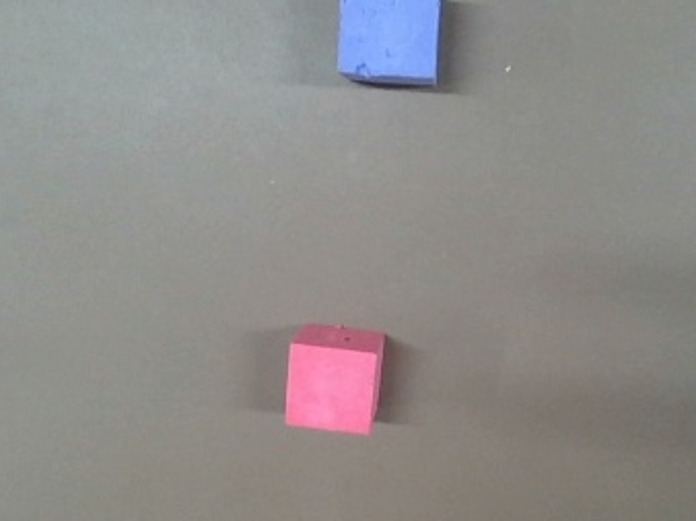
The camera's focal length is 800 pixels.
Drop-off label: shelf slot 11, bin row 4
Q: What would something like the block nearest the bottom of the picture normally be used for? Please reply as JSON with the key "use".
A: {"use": "stacking, building or sorting as a simple play or practice block"}
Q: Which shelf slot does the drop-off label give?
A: Shelf slot 11
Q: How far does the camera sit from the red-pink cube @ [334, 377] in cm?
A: 54.0cm
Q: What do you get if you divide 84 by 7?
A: Dividing 84 by 7 gives 12.
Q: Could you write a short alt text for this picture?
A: A blue block at the top edge and a pink block lower down rest on a plain grey surface.
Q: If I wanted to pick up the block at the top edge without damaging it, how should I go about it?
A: Grip it gently and evenly on two opposite sides, then lift it straight up.
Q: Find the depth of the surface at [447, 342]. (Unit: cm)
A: 58.7cm
